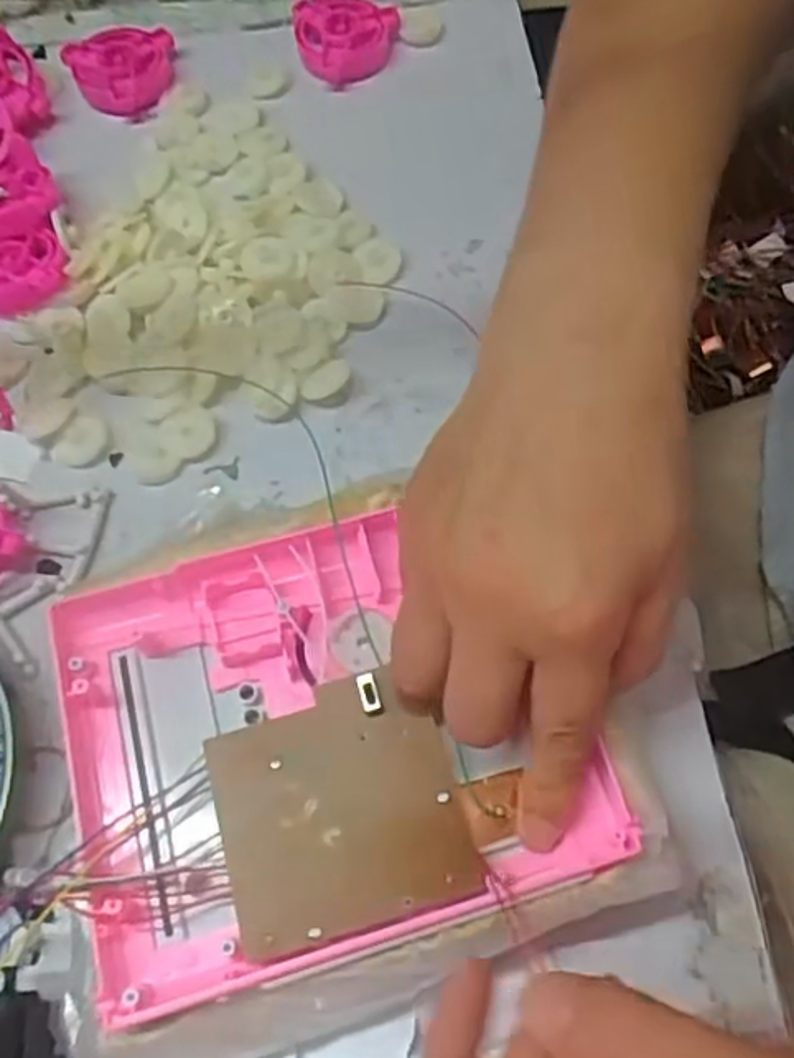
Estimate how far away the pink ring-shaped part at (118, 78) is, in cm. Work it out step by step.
Edges: (60, 56), (176, 56)
True size ≈ 6.0 cm
Size in pixels = 176 − 60 = 116 px
Focal length ≈ 930 px
Distance from the camera = focal length × true size ÷ size in pixels = 930 × 6.0 ÷ 116 = 48.1 cm
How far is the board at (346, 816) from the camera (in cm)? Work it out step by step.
Edges: (223, 848), (455, 776)
True size ≈ 7.6 cm
Size in pixels = √((455 − 223)² + (848 − 776)²) = 243 px
Distance from the camera = focal length × true size ÷ size in pixels = 930 × 7.6 ÷ 243 = 29.1 cm
